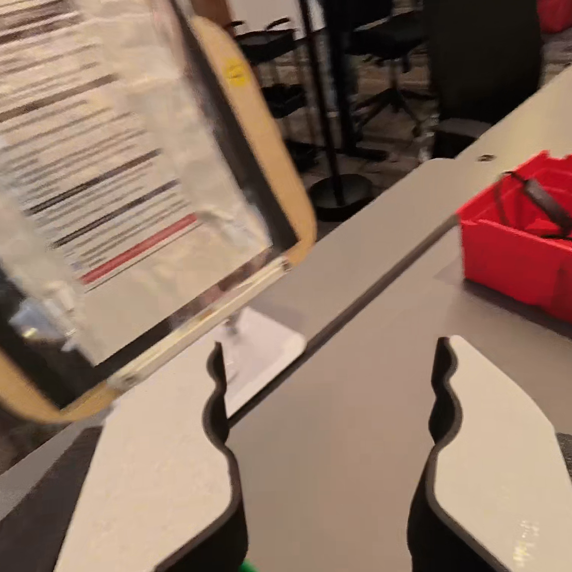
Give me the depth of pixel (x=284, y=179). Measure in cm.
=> 47.6 centimetres
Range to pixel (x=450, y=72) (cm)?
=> 135.4 centimetres
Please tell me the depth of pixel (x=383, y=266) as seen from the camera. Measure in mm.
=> 648 millimetres
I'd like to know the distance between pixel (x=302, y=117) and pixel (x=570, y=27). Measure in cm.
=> 268.3 centimetres
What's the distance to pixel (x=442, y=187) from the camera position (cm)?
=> 80.3 centimetres
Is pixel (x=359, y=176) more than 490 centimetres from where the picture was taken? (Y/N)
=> N
